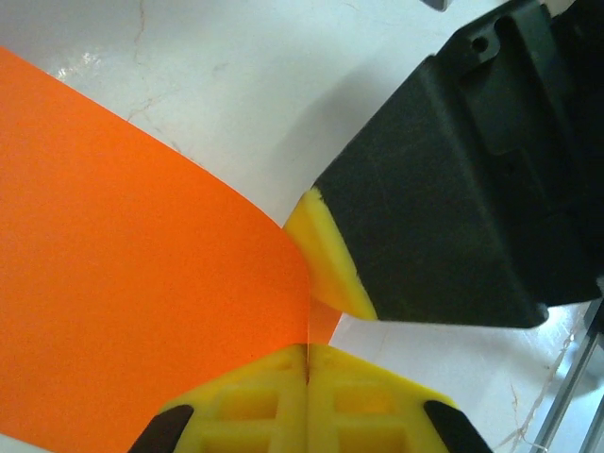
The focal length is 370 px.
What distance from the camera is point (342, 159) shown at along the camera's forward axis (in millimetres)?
82

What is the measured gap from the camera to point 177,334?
0.130 m

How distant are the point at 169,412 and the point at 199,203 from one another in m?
0.089

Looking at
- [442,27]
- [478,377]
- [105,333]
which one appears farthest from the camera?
[442,27]

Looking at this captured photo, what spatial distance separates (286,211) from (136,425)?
93mm

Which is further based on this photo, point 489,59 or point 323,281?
point 323,281

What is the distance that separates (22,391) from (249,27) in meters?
0.158

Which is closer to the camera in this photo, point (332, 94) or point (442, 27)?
point (332, 94)

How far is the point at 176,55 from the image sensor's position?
146mm

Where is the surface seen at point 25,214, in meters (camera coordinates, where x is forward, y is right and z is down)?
(0.119, -0.090, -0.004)

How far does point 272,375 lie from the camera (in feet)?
0.245

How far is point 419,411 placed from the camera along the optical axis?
61 millimetres

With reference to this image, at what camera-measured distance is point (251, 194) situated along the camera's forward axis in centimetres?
15.0

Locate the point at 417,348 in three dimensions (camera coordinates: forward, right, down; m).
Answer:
(0.168, 0.052, 0.056)

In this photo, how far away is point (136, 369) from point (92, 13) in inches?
5.13

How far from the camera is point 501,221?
0.075m

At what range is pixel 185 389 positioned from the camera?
129 millimetres

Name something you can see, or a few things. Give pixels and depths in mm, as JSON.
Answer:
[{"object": "sheet", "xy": [132, 283], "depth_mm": 127}]
